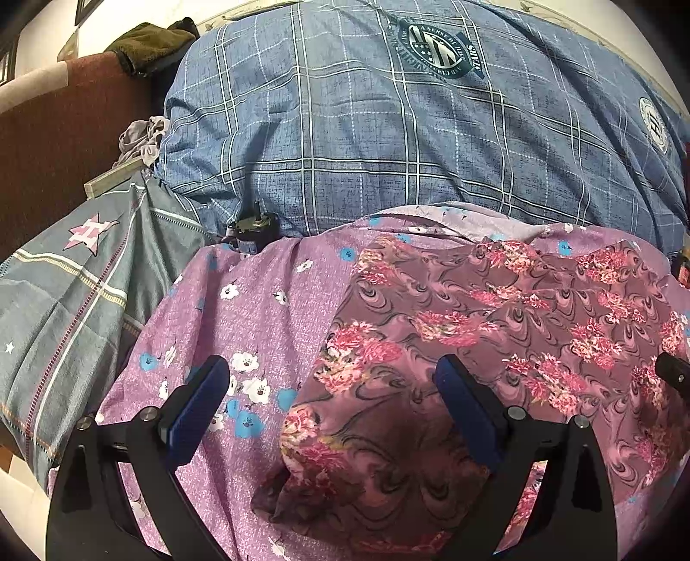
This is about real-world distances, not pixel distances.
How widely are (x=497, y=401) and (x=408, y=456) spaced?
5.3 cm

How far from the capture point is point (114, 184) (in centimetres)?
36.9

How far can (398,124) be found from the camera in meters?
0.294

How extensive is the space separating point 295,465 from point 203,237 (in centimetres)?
34.0

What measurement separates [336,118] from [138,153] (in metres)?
0.458

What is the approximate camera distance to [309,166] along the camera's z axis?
348mm

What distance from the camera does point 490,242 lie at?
26.1cm

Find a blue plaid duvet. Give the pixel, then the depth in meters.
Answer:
(410, 151), 0.307 meters

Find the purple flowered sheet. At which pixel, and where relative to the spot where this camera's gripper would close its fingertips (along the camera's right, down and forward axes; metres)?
(258, 311), offset (-0.070, -0.007, 0.117)

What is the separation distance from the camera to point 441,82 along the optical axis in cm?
26.3

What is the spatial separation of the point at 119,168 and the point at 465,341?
2.063 feet

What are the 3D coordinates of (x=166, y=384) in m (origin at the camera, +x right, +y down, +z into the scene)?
(-0.134, 0.083, 0.174)

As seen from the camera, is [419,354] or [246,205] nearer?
[419,354]

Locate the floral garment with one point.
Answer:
(495,337)

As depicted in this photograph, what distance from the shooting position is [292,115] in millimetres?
335

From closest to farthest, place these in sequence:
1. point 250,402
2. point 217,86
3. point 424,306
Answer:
point 250,402
point 424,306
point 217,86

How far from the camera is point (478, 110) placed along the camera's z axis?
26.5cm

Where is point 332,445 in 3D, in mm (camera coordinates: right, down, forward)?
(0, 78, 111)

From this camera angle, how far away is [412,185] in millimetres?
324

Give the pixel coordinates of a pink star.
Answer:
(88, 234)

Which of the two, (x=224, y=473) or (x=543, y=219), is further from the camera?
(x=543, y=219)

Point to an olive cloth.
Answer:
[159, 43]
